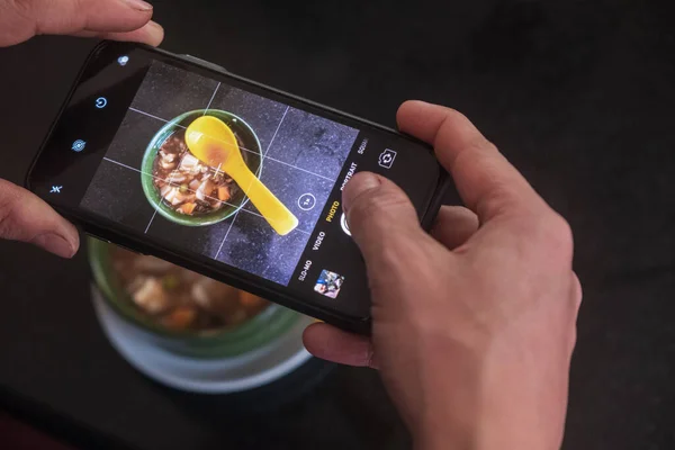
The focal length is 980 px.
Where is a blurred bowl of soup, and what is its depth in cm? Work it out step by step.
Location: (185, 306)
Edges: (92, 270), (275, 338)
Span in the image = √((275 - 92)² + (338 - 270)²) = 195 px
Physical span ≈ 9.9 cm
Depth = focal length × physical span / span in the image = 980 × 9.9 / 195 = 49.8 cm
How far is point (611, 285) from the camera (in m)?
0.521
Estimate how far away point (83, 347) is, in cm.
52.0
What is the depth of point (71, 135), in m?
0.456
